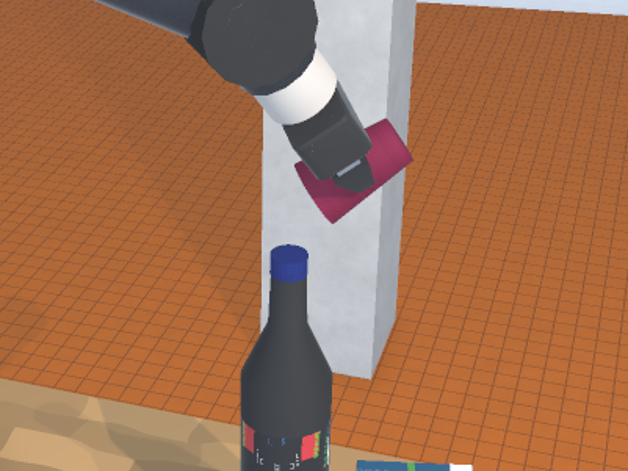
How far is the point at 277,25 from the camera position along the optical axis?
1.076 m

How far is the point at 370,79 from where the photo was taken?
7.393 feet

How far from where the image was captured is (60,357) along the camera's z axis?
2.585 meters

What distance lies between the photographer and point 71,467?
1.257m

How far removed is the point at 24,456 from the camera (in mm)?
1268

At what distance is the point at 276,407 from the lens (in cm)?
105.1

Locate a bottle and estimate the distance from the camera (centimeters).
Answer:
(285, 431), 106.2 centimeters

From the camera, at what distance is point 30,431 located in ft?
4.275

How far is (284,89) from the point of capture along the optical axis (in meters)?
1.141

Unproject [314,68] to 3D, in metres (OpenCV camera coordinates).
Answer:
(0.000, -0.147, 1.147)
